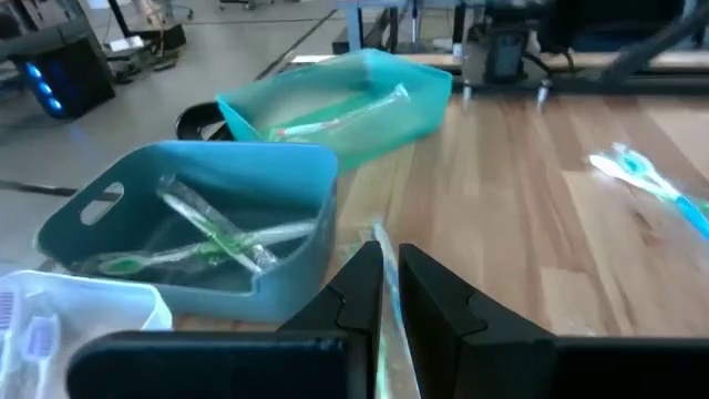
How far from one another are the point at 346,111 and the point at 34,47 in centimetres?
327.6

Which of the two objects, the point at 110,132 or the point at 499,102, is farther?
the point at 110,132

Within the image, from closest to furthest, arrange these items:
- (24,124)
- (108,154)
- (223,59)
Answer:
(108,154) → (24,124) → (223,59)

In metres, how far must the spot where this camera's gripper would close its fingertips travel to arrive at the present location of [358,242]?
0.218

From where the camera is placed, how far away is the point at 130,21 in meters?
4.194

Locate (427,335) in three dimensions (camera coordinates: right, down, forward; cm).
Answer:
(1.5, 2.8, 7.6)

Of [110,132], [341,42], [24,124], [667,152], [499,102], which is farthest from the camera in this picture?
[24,124]

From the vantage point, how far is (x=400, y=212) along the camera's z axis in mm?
357

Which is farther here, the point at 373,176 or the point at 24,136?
the point at 24,136

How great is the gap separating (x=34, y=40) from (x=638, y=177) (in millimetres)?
3779

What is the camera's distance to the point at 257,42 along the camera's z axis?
13.522 feet

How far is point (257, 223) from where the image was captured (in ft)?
1.128

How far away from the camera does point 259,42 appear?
4112 millimetres

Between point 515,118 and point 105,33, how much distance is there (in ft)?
15.290

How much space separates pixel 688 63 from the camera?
542mm

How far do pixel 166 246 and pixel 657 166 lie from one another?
1.672 ft

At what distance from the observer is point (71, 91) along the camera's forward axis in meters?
2.803

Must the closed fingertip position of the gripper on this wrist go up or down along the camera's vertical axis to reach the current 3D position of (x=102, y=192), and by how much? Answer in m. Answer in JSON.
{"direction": "up", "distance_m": 0.028}

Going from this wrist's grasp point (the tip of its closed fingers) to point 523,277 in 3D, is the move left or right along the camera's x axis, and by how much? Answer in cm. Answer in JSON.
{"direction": "right", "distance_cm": 12.3}

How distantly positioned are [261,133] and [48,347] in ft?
1.064

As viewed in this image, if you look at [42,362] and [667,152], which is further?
[667,152]

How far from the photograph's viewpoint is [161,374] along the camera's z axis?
0.035m

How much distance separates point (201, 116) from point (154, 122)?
2605 mm

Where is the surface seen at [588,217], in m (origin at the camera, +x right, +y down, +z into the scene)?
(0.216, 0.014, 0.331)

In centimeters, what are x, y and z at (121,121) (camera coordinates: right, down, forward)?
(-182.0, -62.7, 274.8)

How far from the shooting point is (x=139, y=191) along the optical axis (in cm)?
33.2

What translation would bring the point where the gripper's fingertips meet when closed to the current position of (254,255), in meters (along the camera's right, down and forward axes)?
(-0.094, 0.024, 0.184)
